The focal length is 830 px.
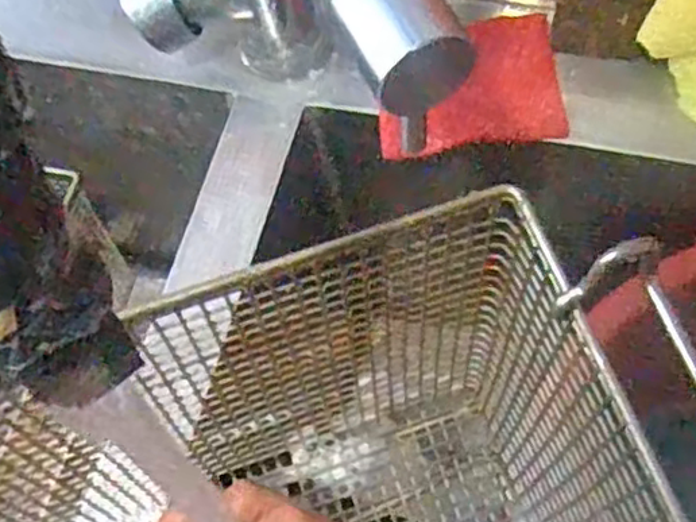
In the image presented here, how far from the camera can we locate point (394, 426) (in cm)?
37.1

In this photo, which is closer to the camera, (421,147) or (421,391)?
(421,391)

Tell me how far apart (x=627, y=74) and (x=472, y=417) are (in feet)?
0.698

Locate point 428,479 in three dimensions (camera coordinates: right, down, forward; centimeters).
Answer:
(3.6, 9.7, 36.2)

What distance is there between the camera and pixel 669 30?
40.9 centimetres

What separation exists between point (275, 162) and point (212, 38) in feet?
0.264

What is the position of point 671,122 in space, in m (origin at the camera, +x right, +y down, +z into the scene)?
(0.173, -0.074, 0.432)

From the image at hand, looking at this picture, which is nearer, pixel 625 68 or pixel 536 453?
pixel 536 453

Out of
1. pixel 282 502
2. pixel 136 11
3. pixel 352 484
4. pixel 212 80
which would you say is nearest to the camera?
pixel 282 502

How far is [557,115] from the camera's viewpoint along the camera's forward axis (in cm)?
42.8

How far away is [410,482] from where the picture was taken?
363 mm

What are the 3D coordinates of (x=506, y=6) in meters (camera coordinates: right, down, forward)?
(0.088, -0.142, 0.458)

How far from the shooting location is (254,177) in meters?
0.446

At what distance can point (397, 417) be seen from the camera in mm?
371

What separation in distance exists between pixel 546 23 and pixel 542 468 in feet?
0.802

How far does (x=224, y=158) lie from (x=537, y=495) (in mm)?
237

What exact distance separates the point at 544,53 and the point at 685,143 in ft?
0.296

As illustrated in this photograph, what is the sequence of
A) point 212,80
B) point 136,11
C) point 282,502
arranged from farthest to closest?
1. point 212,80
2. point 136,11
3. point 282,502

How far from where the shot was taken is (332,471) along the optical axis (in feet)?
1.210

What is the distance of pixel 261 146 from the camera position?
17.70 inches

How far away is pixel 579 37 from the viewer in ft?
1.461

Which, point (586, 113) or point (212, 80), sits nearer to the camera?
point (586, 113)

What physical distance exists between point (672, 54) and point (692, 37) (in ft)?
0.041
